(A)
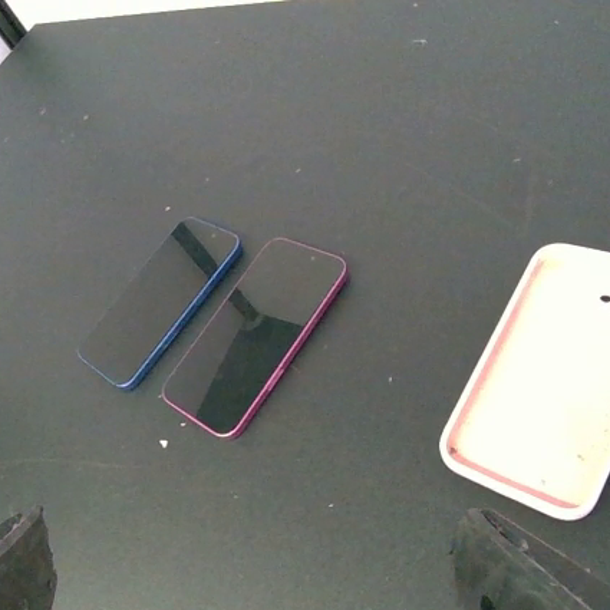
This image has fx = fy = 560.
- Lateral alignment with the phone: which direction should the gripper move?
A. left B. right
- A.
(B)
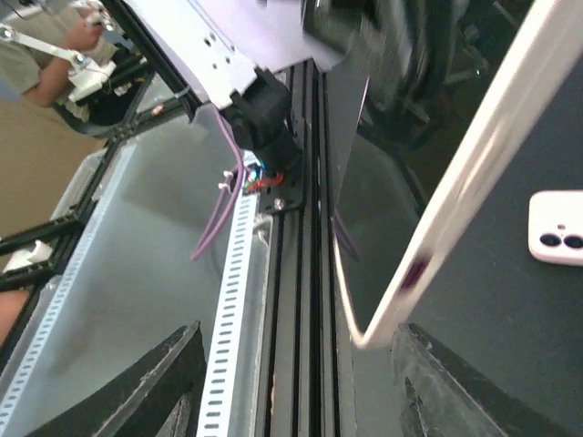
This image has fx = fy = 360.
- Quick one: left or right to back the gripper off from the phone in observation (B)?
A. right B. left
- B.
